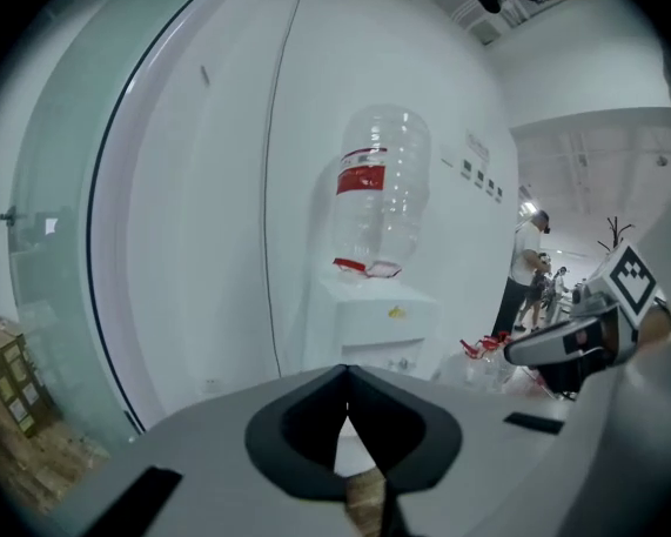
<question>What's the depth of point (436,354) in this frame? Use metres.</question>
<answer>0.892</answer>
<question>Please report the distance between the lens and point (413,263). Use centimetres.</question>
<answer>72.2</answer>
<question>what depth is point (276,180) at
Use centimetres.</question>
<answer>49.5</answer>
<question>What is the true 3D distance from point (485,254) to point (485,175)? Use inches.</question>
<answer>18.9</answer>
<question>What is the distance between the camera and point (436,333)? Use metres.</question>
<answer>0.855</answer>
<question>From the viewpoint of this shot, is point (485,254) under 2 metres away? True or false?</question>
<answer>True.</answer>
